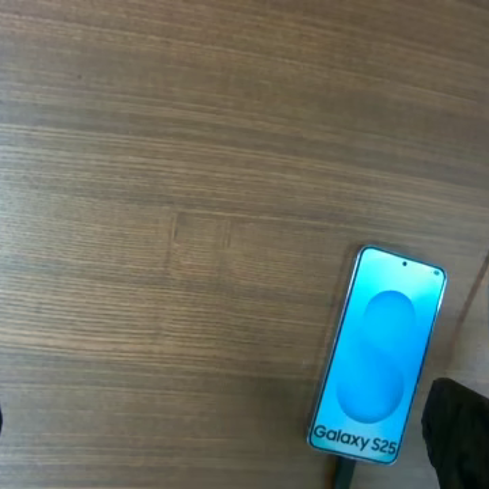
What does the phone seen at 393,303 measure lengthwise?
I make the phone seen at 393,303 about 14.5 centimetres.
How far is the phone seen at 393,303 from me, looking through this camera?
That's 31.1 centimetres.
